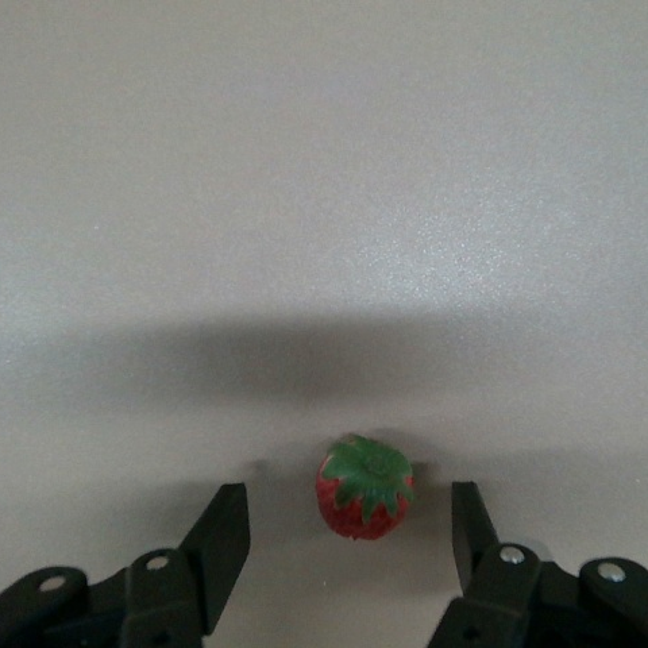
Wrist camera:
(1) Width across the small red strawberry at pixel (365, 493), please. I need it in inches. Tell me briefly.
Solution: It's about 1.1 inches across.
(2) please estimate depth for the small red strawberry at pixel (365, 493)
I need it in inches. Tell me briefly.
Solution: 6.1 inches from the camera.
